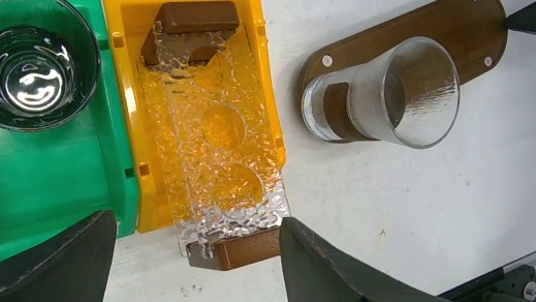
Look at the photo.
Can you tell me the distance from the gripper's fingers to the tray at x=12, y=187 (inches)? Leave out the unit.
9.3
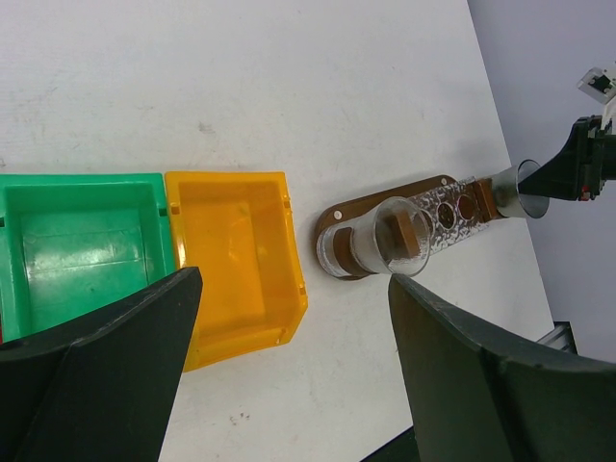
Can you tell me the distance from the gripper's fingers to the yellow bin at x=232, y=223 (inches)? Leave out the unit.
11.5
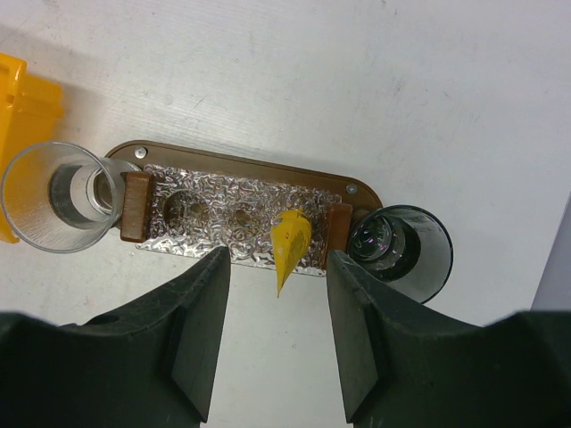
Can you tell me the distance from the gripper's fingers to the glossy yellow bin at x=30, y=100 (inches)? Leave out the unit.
12.1
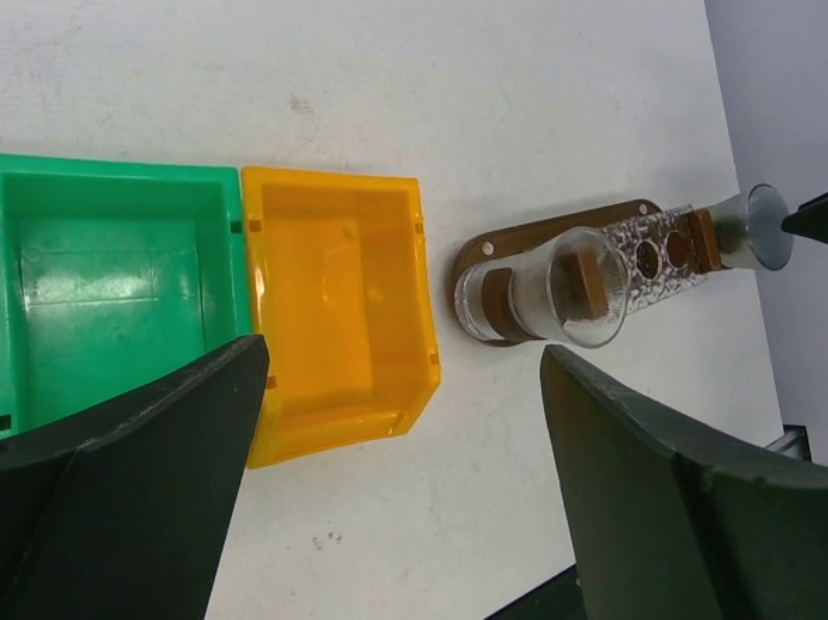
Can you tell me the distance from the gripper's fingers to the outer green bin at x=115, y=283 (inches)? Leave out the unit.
10.5
